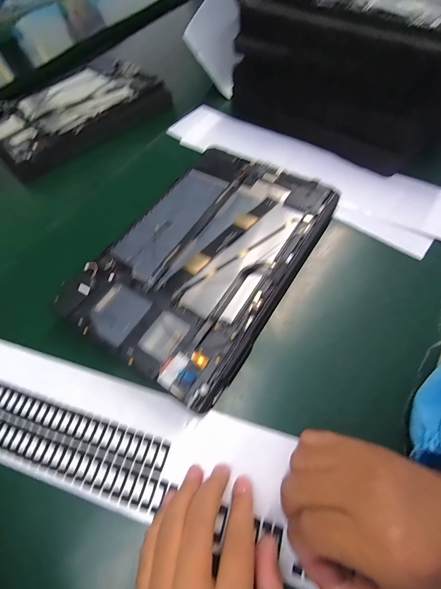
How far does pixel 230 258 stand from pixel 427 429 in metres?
0.18

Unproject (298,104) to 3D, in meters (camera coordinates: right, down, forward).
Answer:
(0.091, -0.219, 0.324)

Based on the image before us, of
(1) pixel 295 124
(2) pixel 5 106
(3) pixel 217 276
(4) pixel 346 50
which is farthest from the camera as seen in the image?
(2) pixel 5 106

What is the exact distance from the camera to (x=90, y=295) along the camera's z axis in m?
0.23

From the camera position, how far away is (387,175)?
314 millimetres

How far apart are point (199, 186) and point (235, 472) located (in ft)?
0.83

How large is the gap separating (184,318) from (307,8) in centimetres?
31.6

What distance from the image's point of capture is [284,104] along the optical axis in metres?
0.33

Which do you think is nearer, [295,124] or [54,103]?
[295,124]

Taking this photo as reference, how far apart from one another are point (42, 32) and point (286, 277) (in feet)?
5.35

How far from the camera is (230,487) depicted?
185 mm

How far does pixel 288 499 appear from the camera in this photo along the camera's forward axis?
0.15 m

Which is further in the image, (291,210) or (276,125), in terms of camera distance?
(276,125)

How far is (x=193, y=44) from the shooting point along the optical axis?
1.170 feet

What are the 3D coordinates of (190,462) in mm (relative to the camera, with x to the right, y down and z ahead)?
(-21, 116, 194)

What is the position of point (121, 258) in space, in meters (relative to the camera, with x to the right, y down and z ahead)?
(-0.088, -0.032, 0.248)

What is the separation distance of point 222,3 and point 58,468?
0.50 meters

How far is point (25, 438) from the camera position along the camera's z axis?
0.20m

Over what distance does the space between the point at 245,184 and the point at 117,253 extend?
14.5 centimetres

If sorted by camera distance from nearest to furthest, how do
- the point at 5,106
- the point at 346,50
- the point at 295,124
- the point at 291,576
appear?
1. the point at 291,576
2. the point at 346,50
3. the point at 295,124
4. the point at 5,106

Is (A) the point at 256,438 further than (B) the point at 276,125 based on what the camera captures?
No

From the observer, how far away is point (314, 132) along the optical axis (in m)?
0.34

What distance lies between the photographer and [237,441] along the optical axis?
0.655 ft
